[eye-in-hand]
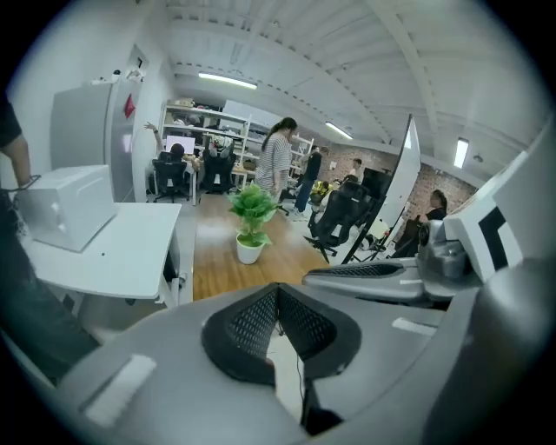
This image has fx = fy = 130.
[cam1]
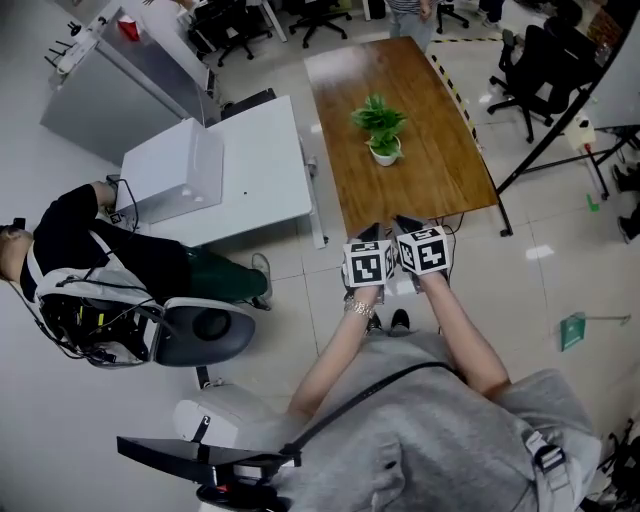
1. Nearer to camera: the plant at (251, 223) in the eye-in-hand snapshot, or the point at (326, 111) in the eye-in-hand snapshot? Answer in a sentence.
The plant at (251, 223) in the eye-in-hand snapshot is closest.
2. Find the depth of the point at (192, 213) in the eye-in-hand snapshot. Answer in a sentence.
I'd say 6.8 feet.
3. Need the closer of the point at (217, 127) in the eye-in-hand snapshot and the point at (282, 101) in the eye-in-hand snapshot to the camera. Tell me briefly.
Should be the point at (217, 127) in the eye-in-hand snapshot.
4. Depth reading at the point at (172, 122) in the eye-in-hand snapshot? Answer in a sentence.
The depth is 6.4 feet.
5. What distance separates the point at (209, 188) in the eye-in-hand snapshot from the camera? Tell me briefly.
About 6.9 feet from the camera.
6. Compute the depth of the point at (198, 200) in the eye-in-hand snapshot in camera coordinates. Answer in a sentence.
The camera is 8.2 feet from the point at (198, 200) in the eye-in-hand snapshot.
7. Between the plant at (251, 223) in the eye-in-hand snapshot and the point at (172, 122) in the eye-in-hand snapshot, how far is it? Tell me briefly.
Close to 11.3 feet.
